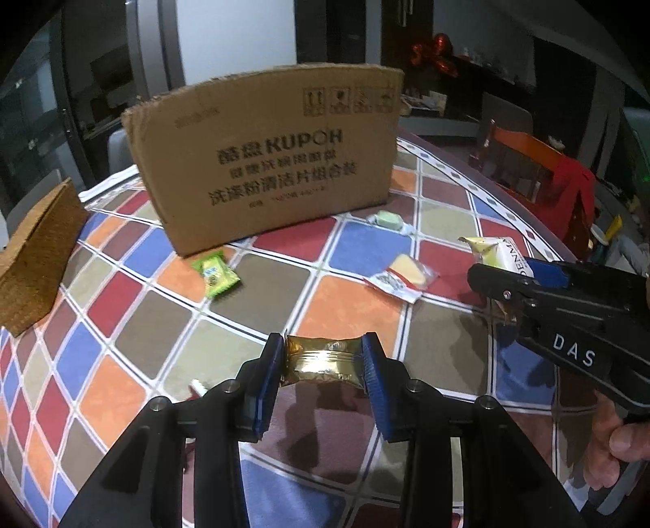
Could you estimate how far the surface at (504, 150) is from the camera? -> Roughly 48.5 centimetres from the viewpoint.
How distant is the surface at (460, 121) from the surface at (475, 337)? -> The distance is about 287.2 centimetres.
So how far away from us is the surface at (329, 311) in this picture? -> 18.1 centimetres or so.
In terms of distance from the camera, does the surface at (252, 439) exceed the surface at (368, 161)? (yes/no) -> no
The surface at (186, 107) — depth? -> 12.3 centimetres from the camera.
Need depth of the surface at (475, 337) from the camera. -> Somewhere near 16.1 centimetres.
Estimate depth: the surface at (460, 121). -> The surface at (460, 121) sits about 200.7 centimetres away.
